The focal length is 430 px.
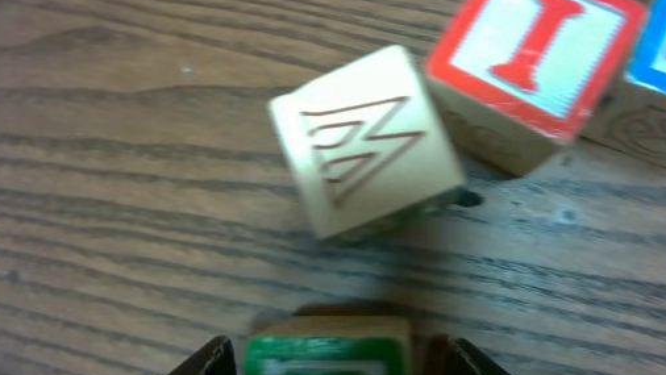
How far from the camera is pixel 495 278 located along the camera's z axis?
10.1cm

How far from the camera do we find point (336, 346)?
2.94 inches

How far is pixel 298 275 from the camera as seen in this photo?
109mm

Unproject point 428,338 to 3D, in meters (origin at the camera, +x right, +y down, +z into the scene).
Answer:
(0.023, 0.036, 0.101)

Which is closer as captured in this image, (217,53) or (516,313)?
(516,313)

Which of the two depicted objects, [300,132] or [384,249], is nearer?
[300,132]

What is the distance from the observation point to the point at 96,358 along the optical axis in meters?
0.115

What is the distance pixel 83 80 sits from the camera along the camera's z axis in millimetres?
131

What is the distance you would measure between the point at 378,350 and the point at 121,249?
0.270 feet

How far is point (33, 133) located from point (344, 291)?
0.107m

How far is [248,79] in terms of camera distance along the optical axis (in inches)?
4.78

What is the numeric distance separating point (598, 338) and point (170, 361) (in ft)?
0.346

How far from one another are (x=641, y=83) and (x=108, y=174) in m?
0.130

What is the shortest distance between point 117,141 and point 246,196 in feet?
0.144

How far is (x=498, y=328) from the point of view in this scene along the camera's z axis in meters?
0.098

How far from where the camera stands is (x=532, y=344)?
0.096m

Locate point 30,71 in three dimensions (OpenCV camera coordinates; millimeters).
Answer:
(-95, -36, 135)

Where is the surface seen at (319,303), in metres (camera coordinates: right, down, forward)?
(-0.003, 0.029, 0.107)

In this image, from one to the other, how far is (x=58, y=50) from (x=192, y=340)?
99 millimetres

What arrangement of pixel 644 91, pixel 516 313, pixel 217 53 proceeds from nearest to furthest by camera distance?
pixel 644 91, pixel 516 313, pixel 217 53

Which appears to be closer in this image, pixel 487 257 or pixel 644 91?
pixel 644 91

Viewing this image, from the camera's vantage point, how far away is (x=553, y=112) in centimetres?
7.6

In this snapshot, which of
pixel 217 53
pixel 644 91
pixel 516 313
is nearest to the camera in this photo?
pixel 644 91
